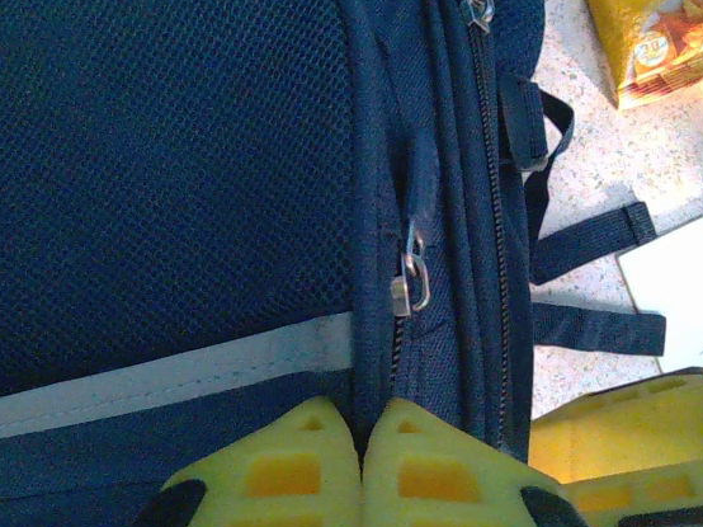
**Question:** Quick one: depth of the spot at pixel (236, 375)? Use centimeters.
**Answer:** 9.5

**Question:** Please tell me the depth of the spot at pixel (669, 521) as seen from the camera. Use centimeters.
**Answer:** 8.4

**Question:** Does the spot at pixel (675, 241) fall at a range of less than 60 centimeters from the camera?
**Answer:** Yep

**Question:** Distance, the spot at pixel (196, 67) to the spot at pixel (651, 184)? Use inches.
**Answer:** 12.2

